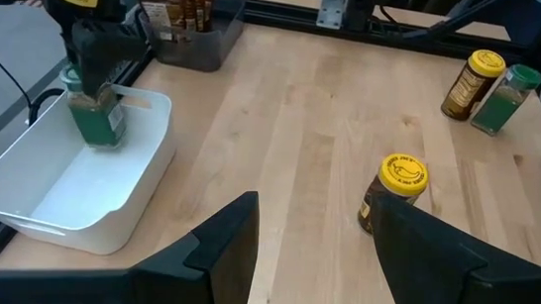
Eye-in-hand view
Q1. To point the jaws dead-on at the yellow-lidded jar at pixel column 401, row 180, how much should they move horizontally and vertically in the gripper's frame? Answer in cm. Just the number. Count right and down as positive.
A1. (10.7, 7.8)

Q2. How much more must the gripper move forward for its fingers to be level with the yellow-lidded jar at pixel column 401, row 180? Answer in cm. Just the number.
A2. 19.6

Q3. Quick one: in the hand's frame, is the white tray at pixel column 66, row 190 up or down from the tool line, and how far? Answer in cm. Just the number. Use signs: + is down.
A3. 12.3

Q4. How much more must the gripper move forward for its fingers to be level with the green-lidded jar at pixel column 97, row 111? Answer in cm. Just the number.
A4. 28.3

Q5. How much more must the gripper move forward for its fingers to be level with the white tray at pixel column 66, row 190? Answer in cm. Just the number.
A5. 26.3

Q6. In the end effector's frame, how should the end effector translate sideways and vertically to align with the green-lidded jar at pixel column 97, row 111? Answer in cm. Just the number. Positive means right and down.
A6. (-23.7, 2.7)

